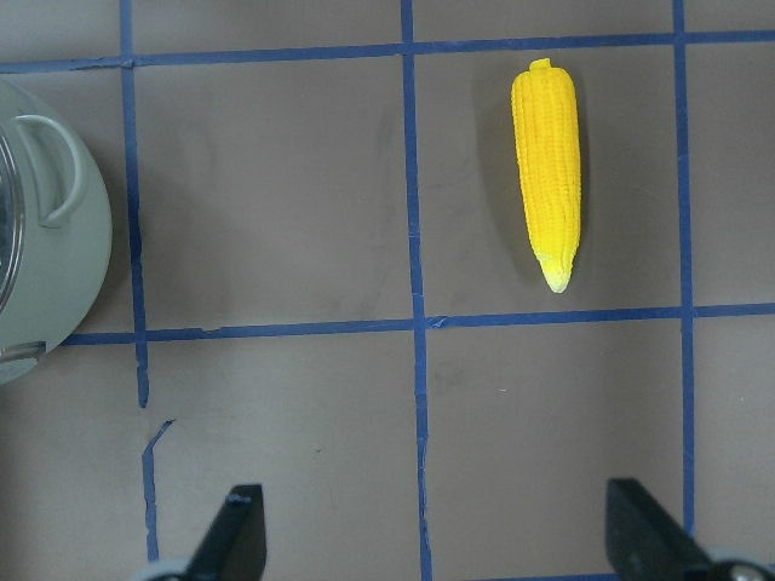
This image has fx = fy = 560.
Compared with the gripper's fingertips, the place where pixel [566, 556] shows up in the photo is lower.
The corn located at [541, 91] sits 369 millimeters from the gripper's fingertips.
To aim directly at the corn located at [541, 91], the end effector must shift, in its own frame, up.
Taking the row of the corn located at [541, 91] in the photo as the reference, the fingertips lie below it.
